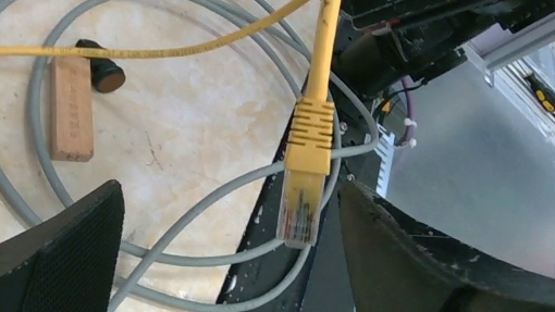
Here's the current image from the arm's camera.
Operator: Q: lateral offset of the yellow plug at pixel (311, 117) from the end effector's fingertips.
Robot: 2.3 centimetres right
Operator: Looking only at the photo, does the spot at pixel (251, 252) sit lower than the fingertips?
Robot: yes
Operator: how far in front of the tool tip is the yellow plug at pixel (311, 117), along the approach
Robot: 0.9 centimetres
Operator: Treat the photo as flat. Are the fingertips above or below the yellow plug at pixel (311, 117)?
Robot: below
